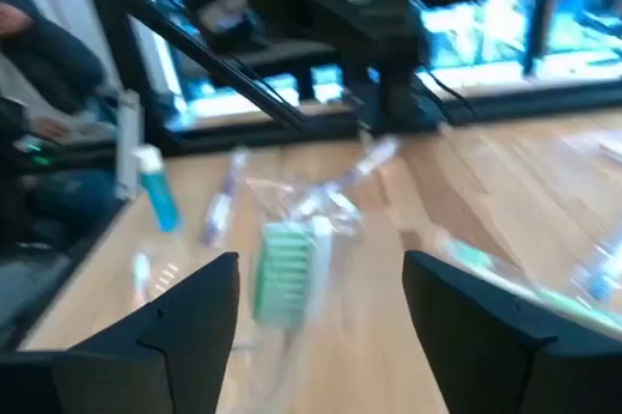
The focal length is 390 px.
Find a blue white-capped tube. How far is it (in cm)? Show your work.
Location: (154, 180)
Edge pixels: (144, 145), (170, 231)
Span in the image = √((170 − 144)² + (231 − 145)²) = 90 px
True span ≈ 9.6 cm
Depth = focal length × true span / span in the image = 390 × 9.6 / 90 = 41.6 cm
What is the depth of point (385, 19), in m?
0.474
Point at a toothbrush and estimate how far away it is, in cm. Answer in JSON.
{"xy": [218, 215], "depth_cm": 43.3}
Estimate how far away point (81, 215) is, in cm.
106.0
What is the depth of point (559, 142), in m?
0.461
